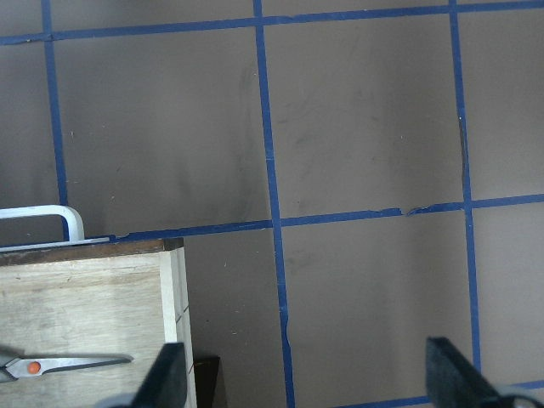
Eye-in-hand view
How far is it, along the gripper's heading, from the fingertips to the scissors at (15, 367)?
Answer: ~16.7 cm
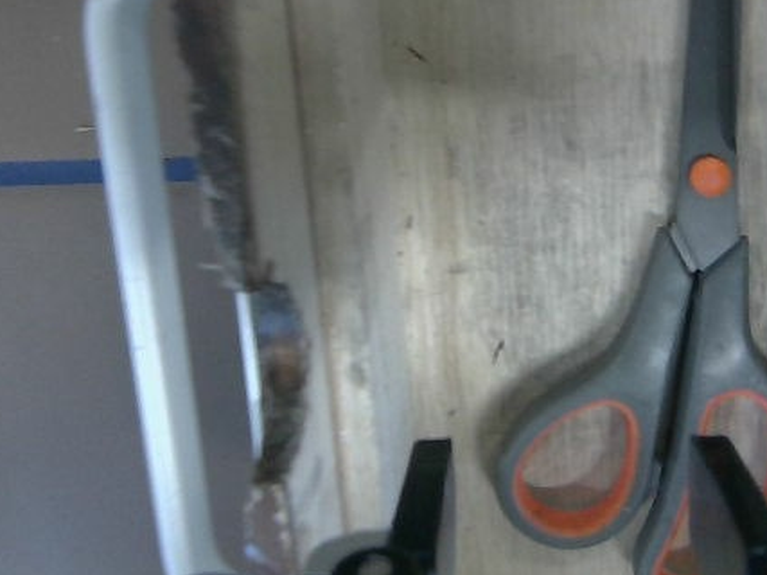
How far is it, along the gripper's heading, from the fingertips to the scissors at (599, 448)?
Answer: ~6.6 cm
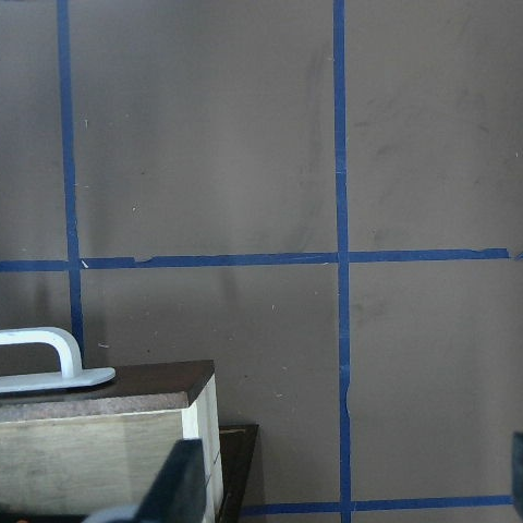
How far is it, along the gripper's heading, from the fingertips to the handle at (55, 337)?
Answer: ~18.0 cm
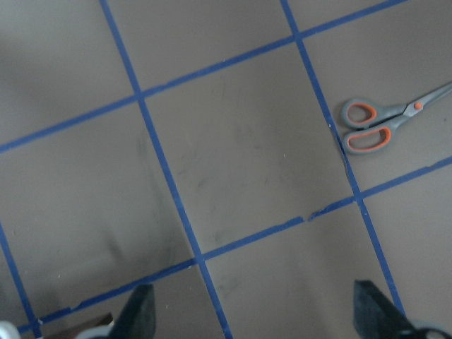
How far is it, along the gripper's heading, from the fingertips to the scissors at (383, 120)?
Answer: ~31.7 cm
